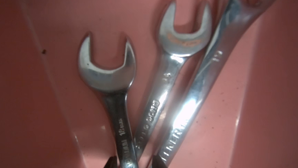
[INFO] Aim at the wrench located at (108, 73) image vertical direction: up
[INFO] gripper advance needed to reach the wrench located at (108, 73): 7 mm
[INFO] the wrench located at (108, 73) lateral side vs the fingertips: left
